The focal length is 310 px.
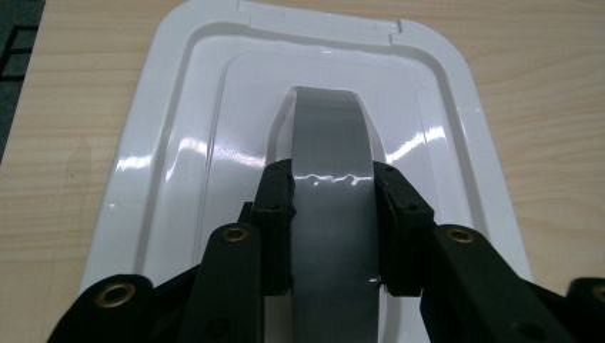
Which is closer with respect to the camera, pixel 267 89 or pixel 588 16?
pixel 267 89

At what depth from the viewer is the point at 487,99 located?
19.2 cm

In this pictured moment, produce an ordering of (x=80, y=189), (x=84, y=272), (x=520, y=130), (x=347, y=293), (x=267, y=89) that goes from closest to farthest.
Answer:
(x=347, y=293) → (x=84, y=272) → (x=80, y=189) → (x=267, y=89) → (x=520, y=130)

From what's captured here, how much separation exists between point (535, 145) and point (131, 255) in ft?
0.705

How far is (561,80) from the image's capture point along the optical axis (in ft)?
0.689

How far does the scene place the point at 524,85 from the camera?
0.202 metres

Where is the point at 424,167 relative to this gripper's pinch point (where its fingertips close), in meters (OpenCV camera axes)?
(0.054, -0.009, 0.048)

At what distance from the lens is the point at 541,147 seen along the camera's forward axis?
182 mm

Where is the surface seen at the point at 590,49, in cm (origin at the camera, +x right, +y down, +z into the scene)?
(21.4, -9.1, 22.9)

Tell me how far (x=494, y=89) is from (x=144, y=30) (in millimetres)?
214

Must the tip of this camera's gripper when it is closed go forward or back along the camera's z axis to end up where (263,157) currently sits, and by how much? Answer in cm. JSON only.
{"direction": "forward", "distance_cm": 2.7}

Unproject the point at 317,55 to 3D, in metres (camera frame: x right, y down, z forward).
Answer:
(0.009, -0.068, 0.180)

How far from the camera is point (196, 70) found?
16.2cm

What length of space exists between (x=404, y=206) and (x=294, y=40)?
136mm

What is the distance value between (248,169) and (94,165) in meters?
0.069

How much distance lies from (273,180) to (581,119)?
0.719 ft

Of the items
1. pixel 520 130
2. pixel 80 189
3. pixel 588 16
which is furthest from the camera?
pixel 588 16

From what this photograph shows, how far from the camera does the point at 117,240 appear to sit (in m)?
0.109

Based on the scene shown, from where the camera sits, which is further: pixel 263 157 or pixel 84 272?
pixel 263 157

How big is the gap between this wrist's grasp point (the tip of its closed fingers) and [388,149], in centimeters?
6.2

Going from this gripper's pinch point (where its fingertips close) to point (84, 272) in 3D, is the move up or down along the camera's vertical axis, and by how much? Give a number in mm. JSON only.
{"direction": "down", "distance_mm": 28}

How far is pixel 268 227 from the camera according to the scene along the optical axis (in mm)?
75

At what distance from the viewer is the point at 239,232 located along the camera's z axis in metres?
0.073

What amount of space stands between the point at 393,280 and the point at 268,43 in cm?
14.9

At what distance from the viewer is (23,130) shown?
0.455 ft

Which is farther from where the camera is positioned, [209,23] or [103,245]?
[209,23]

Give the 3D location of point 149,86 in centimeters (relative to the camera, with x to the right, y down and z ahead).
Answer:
(-7.5, -4.1, 15.0)
